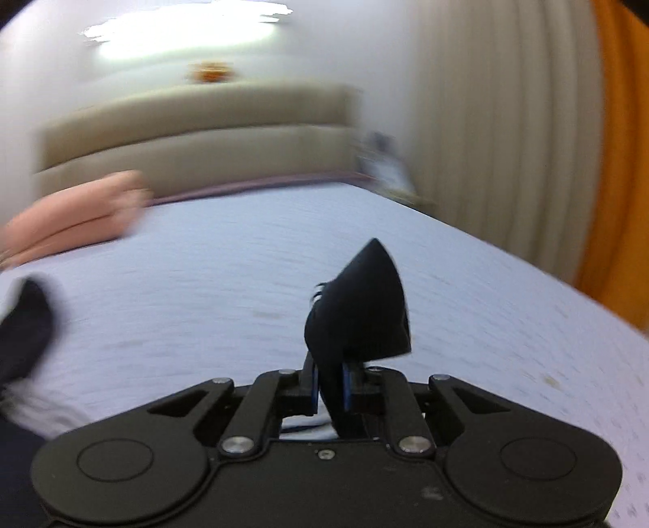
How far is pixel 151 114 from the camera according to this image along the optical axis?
1.246m

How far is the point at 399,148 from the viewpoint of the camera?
6.943 ft

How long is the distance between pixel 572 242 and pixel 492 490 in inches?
53.03

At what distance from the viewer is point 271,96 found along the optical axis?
4.876 feet

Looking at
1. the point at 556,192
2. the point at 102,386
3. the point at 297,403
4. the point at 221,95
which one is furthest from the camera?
the point at 221,95

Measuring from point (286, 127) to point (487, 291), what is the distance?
1510mm

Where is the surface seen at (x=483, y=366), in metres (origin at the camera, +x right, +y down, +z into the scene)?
(0.212, 0.112, 0.368)

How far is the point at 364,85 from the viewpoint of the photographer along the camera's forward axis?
5.919ft

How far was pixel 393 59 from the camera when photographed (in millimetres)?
1759

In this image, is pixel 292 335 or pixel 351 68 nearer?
pixel 292 335

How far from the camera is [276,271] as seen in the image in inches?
24.96

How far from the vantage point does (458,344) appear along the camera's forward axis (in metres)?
0.412

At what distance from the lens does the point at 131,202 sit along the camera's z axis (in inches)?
40.15

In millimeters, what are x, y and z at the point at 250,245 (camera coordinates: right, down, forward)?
(-211, -105, 778)

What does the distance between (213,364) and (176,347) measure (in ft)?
0.254

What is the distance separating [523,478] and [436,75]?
6.836ft

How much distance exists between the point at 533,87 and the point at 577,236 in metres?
0.741

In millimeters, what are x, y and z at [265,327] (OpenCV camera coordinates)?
(-98, 66, 452)

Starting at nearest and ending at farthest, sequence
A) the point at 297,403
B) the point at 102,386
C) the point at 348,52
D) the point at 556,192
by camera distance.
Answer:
1. the point at 297,403
2. the point at 102,386
3. the point at 556,192
4. the point at 348,52

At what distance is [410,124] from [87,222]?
6.728 ft

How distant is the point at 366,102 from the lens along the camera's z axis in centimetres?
187.2
